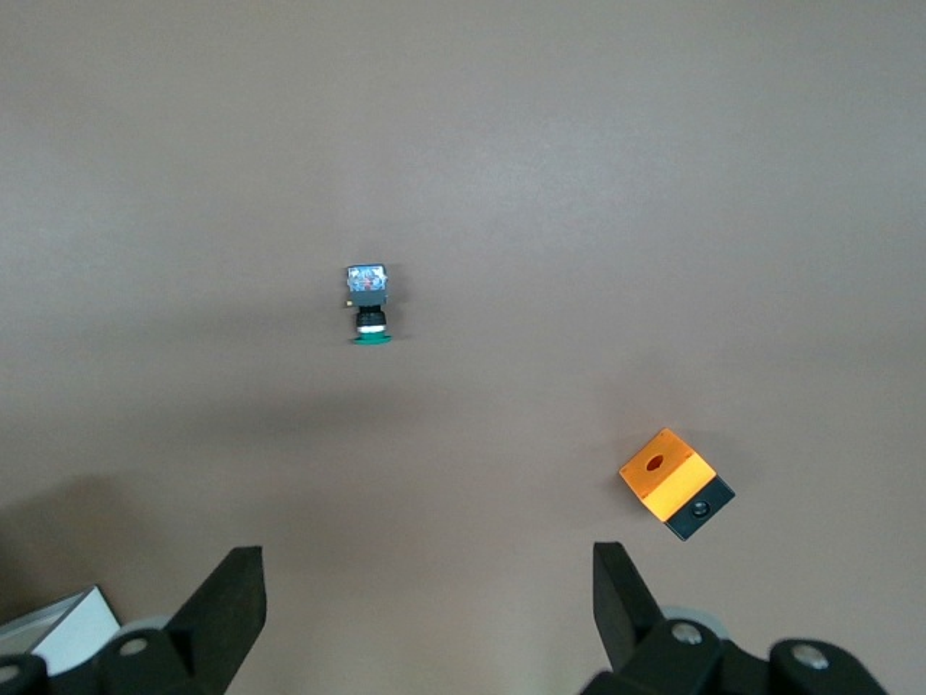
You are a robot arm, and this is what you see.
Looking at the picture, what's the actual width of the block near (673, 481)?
0.095 m
